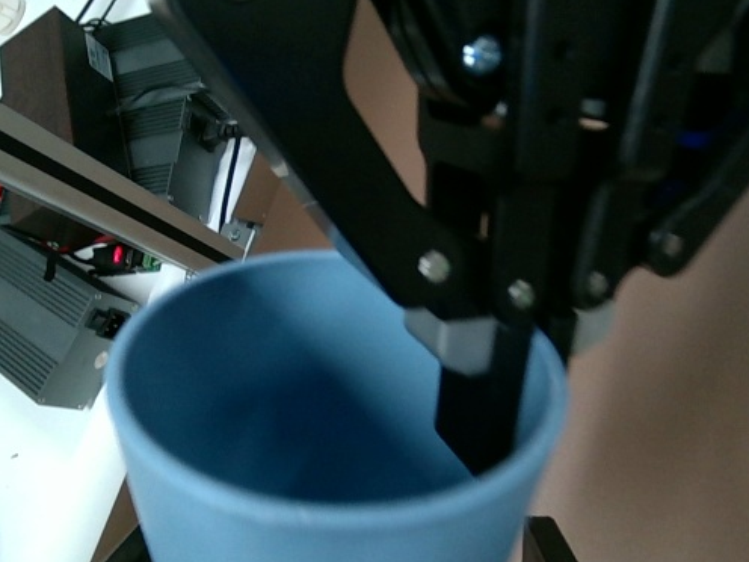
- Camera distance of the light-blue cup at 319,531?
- 8.2 cm
